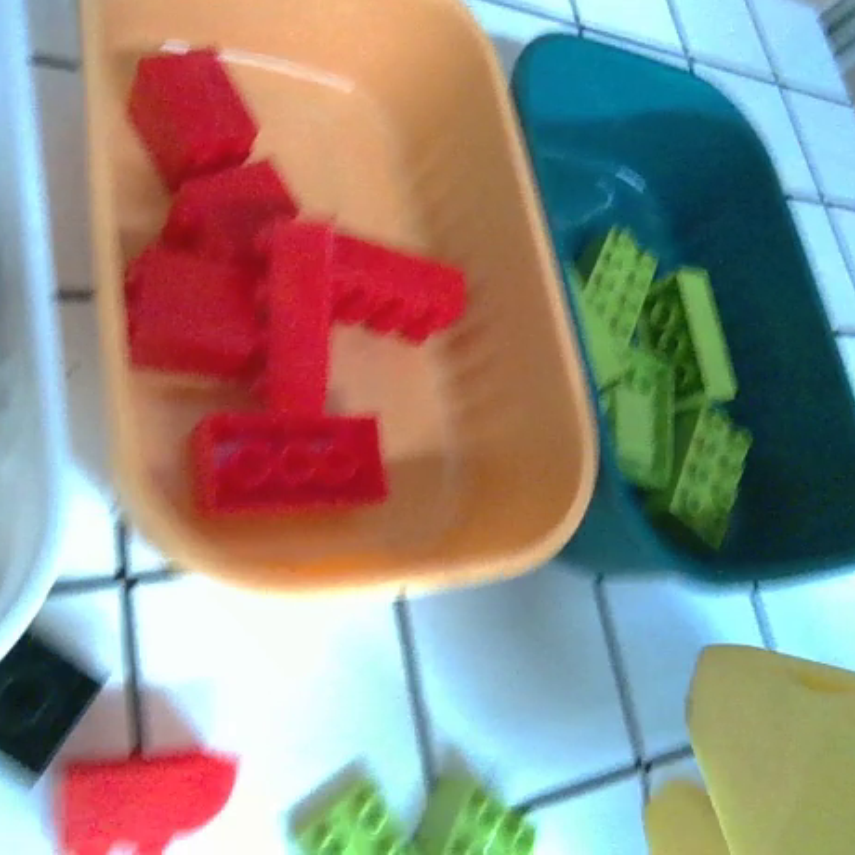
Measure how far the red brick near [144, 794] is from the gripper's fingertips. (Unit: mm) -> ~127 mm
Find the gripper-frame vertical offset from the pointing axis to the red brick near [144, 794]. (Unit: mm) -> 102 mm down
